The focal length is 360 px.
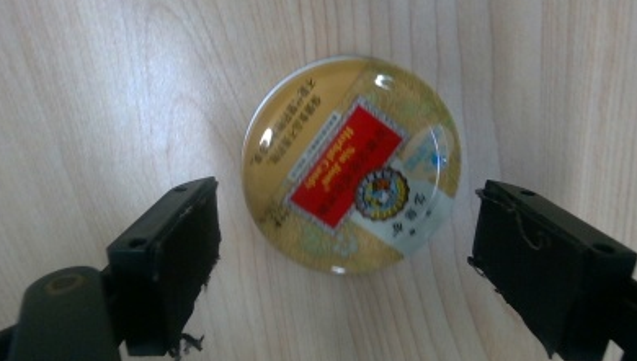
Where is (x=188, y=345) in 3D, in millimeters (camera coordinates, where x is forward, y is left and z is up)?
(150, 56, -71)

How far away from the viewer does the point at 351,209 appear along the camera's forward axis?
11.6cm

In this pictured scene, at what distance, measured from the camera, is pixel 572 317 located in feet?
0.229

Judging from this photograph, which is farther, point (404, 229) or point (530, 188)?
point (530, 188)

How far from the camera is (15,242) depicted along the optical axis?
0.129 meters

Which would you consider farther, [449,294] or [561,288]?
[449,294]

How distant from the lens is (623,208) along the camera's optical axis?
6.13 inches

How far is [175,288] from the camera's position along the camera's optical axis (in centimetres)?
7.2

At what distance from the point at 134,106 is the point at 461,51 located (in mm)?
117

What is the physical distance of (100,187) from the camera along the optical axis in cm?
12.7

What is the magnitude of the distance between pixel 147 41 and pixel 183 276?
0.082 metres

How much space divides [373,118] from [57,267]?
5.14 inches

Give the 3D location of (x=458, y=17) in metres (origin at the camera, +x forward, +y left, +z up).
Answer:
(0.125, -0.049, 0.057)

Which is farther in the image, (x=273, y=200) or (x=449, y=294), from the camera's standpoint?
(x=449, y=294)

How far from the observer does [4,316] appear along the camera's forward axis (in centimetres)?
13.6

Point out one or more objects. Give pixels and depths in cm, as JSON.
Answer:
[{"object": "round tin", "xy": [351, 164], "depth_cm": 11.1}]

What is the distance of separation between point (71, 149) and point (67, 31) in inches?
1.53

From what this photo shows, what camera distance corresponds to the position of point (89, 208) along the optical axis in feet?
0.422
